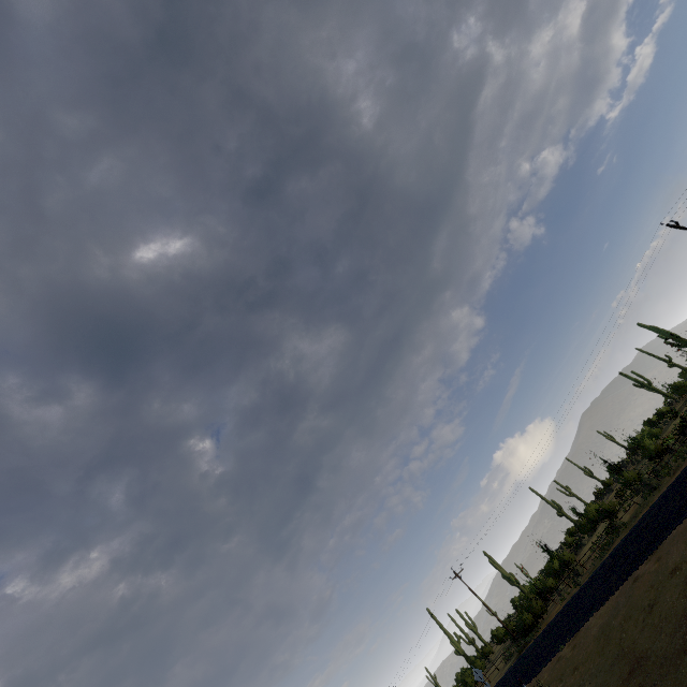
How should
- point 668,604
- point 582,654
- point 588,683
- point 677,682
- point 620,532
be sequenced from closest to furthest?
point 677,682, point 668,604, point 588,683, point 582,654, point 620,532

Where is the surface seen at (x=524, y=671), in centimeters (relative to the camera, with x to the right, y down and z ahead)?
(1293, 2345, 2456)

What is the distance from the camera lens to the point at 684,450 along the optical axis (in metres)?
22.7

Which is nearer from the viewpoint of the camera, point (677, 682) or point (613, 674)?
point (677, 682)

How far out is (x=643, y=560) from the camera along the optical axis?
16.4 m

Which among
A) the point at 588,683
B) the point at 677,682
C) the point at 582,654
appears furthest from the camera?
the point at 582,654

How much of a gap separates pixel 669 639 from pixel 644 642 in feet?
5.81

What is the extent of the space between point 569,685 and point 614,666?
4.28 m

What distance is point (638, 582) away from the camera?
15.5 m

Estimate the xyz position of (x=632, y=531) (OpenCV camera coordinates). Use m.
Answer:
(18.98, 12.36, 22.53)

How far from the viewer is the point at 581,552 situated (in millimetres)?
39656

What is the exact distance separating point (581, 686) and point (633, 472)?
27943 mm

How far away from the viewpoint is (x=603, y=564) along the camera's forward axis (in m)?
24.1

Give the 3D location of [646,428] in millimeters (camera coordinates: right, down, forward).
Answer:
(44775, 12600, 50719)

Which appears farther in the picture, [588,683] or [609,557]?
[609,557]

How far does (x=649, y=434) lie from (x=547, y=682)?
3719cm

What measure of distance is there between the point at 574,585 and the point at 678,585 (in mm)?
21181

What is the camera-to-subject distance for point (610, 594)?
17.7m

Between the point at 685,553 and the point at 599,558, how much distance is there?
55.5 ft

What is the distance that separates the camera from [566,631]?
2095cm

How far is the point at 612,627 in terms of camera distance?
1483 centimetres

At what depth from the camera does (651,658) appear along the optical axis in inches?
416

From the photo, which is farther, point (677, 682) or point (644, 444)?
point (644, 444)
